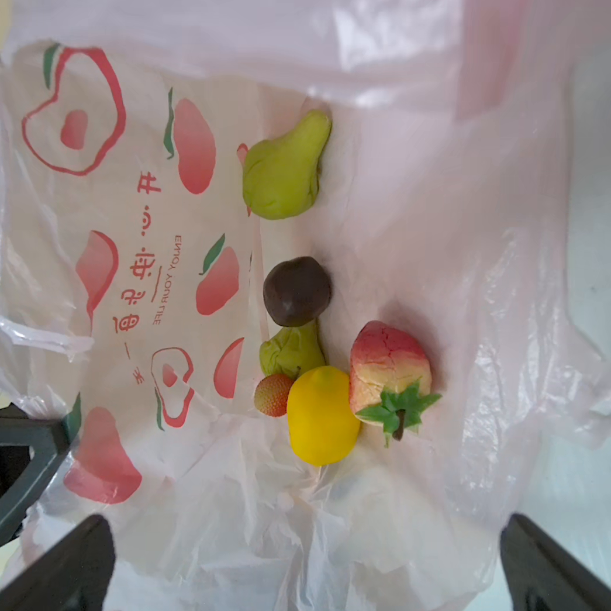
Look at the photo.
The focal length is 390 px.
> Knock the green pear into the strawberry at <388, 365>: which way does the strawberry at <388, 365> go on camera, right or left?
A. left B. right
B
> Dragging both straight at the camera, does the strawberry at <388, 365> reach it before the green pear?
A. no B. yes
B
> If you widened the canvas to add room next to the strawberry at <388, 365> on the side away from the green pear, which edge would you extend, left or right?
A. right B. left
A
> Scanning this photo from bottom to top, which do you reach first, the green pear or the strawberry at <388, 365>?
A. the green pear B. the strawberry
B
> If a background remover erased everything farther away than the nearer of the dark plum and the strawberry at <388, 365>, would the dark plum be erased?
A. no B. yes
B
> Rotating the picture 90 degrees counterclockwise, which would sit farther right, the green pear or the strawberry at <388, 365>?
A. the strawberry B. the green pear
A
